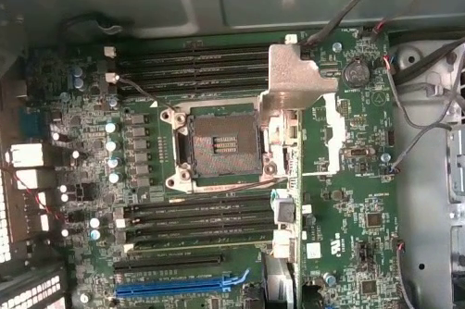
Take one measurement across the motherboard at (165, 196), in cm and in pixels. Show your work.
Actual size ≈ 29.5 cm
Edge pixels: (36, 209), (393, 176)
Size in pixels = √((393 - 36)² + (209 - 176)²) = 359 px
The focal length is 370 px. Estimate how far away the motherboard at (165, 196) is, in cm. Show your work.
Distance from the camera = focal length · actual size / size in pixels = 370 · 29.5 / 359 = 30.4 cm
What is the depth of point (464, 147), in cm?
22.8
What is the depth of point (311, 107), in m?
0.306
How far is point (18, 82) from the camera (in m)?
0.277
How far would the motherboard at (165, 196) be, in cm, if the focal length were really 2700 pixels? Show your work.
Distance from the camera = focal length · actual size / size in pixels = 2700 · 29.5 / 359 = 221.9 cm
